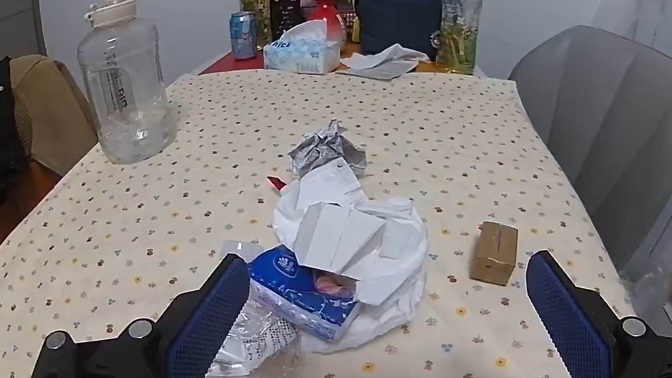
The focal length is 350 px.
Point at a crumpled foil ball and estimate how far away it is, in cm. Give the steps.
Position in the image: (327, 150)
Opposite edges: (289, 151), (357, 146)
Size in pixels = √((357 - 289)² + (151 - 146)²) = 68 px
True size ≈ 6.8 cm
Depth = focal length · true size / size in pixels = 350 · 6.8 / 68 = 35.0 cm
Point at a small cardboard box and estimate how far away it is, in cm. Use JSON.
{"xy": [494, 252], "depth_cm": 25.3}
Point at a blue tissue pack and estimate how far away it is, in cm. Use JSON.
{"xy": [302, 295], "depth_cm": 19.7}
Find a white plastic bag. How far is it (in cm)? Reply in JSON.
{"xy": [401, 308], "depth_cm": 20.3}
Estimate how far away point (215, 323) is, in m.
0.082
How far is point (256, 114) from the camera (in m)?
0.503
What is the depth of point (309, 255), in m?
0.217
